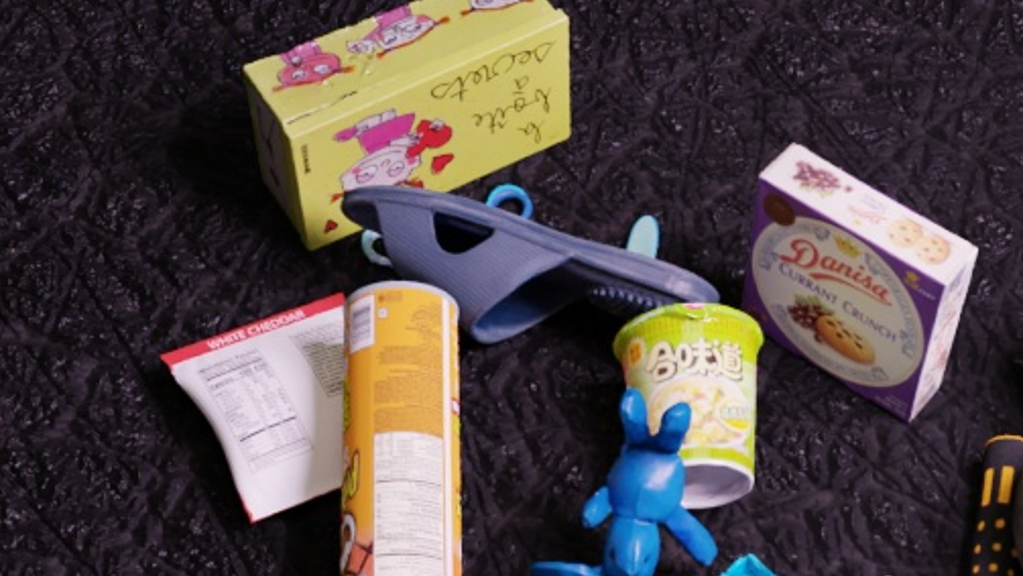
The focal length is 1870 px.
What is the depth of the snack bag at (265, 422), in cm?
122.7
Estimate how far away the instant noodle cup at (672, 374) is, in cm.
120.7
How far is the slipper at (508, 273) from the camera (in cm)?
125.0
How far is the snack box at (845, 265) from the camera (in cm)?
122.7
